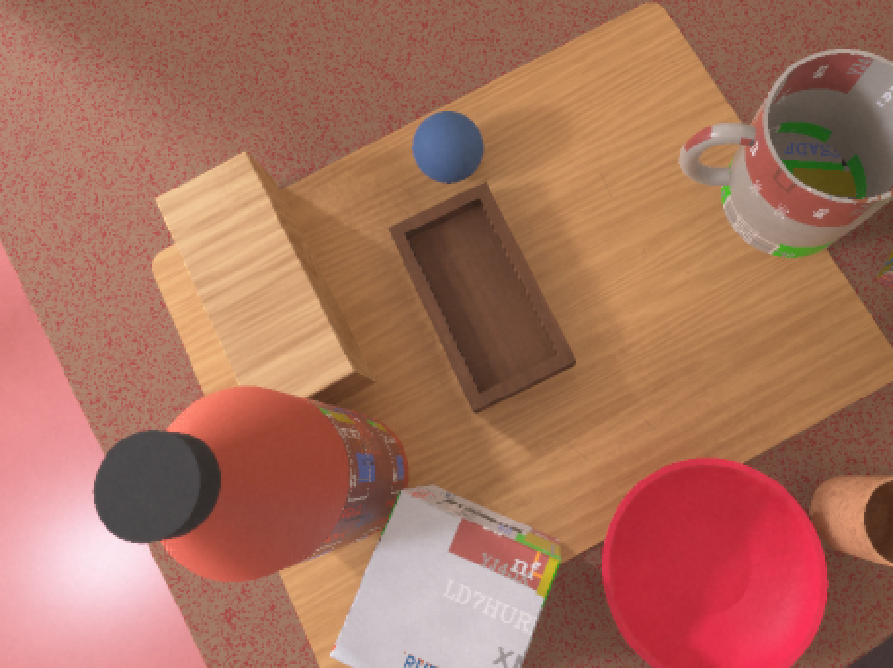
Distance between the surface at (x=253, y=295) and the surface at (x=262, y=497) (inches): 7
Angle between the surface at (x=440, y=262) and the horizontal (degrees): 0
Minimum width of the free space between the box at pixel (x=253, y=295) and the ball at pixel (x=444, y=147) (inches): 3
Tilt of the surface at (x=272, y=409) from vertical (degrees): 27
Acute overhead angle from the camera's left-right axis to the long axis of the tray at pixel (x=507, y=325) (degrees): 65
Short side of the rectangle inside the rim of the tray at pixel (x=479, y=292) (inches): 2
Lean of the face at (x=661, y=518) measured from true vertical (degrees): 66
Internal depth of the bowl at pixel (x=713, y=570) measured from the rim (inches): 1
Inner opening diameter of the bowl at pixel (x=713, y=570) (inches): 4
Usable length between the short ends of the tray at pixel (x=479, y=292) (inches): 4
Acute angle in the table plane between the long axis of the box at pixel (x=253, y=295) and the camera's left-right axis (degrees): 62
